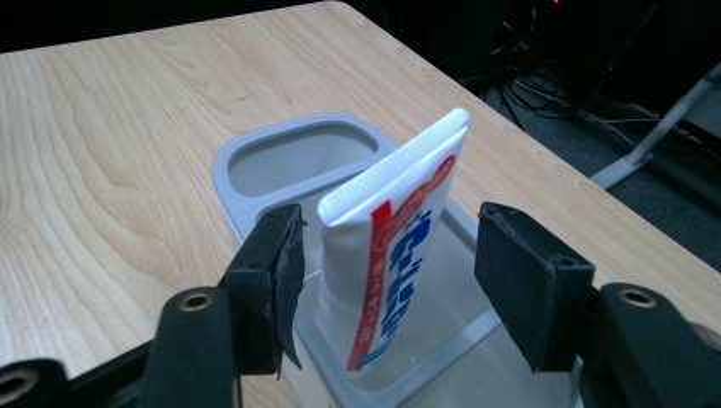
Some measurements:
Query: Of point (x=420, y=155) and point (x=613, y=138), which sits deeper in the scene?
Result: Point (x=613, y=138).
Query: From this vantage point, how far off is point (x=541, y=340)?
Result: Approximately 7.1 cm.
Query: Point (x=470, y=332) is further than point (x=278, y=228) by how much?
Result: The gap is 3.2 cm.
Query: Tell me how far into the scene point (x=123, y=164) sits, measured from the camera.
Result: Its depth is about 28.1 cm.
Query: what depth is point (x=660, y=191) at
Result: The depth is 142.1 cm.
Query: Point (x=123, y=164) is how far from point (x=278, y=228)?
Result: It comes to 25.9 cm.
